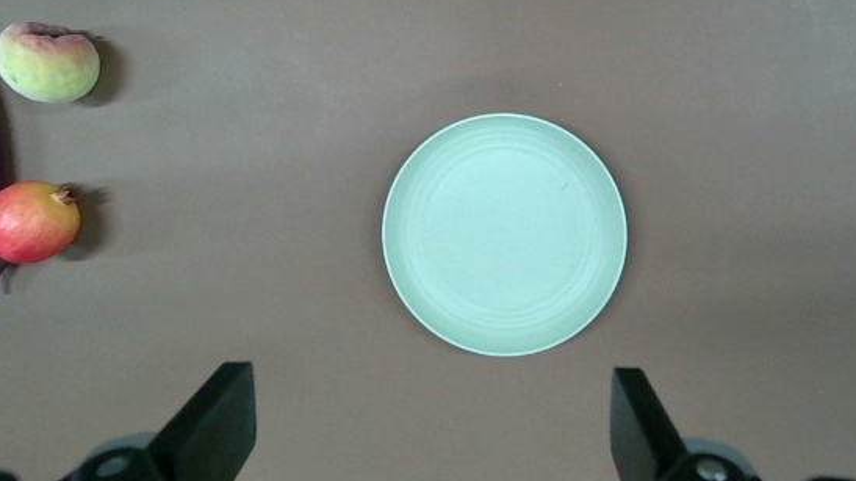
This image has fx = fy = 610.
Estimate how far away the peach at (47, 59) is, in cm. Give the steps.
Real span ~ 7.1 cm
Edge pixels: (41, 100), (52, 26)
Span in the image = sqrt((52 - 41)**2 + (100 - 26)**2) = 75 px
Distance from the camera = focal length * real span / span in the image = 610 * 7.1 / 75 = 57.7 cm
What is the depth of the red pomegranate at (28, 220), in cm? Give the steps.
Real span ~ 7.7 cm
Edge pixels: (12, 183), (44, 258)
Span in the image = sqrt((44 - 12)**2 + (258 - 183)**2) = 82 px
Distance from the camera = focal length * real span / span in the image = 610 * 7.7 / 82 = 57.3 cm
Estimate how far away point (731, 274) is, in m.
0.564
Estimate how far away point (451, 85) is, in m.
0.581
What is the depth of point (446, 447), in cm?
59.6
